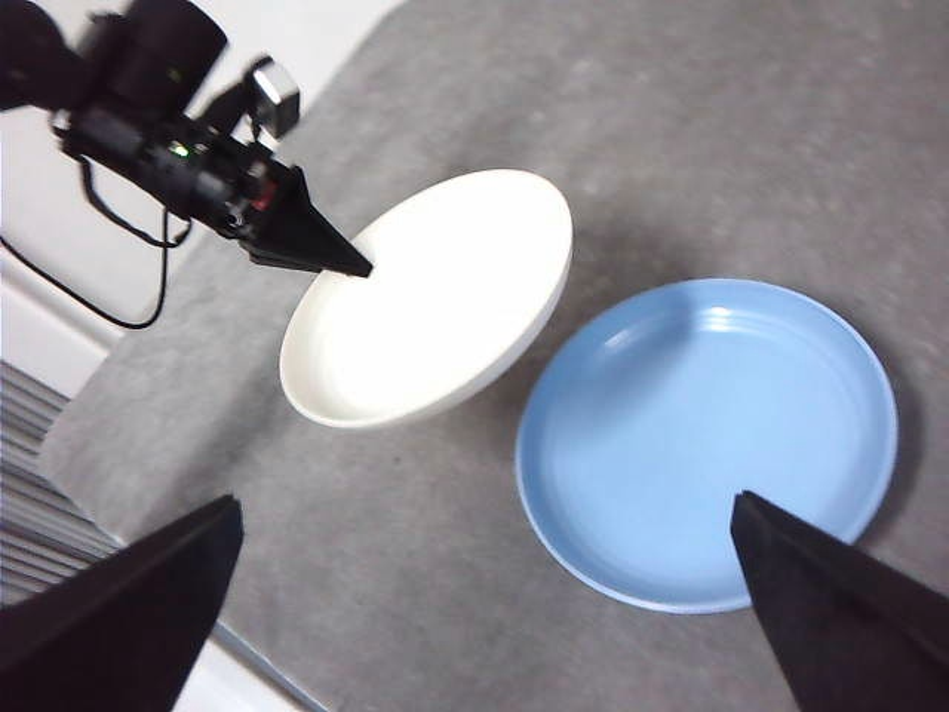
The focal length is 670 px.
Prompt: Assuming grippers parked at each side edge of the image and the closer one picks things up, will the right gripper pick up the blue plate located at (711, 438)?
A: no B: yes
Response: B: yes

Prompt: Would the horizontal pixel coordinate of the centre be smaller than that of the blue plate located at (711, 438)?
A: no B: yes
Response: B: yes

